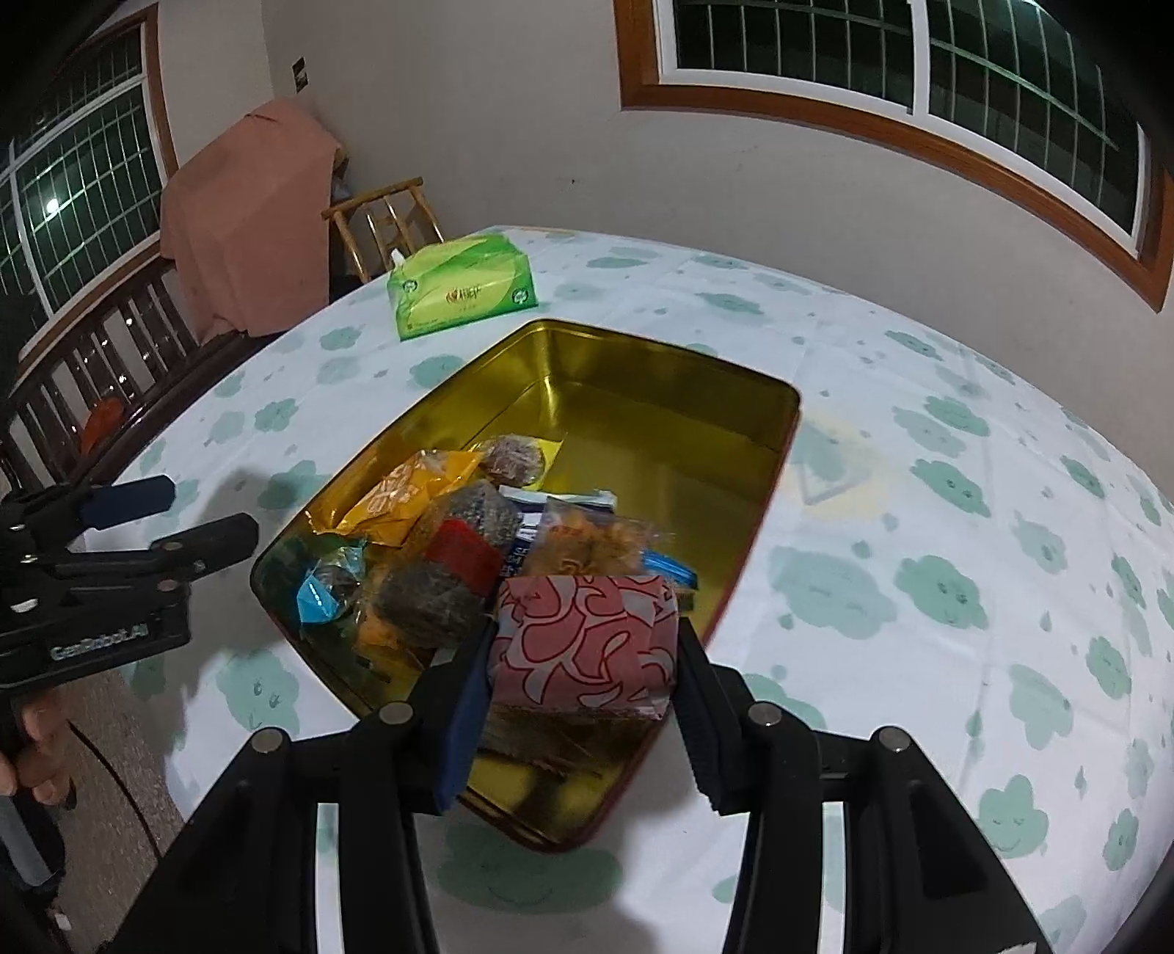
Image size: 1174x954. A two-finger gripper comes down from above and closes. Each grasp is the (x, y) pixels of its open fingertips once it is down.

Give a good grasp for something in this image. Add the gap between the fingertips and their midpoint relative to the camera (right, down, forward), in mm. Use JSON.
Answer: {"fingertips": [[537, 765], [571, 892]], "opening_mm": 48, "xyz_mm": [-8, 106, 121]}

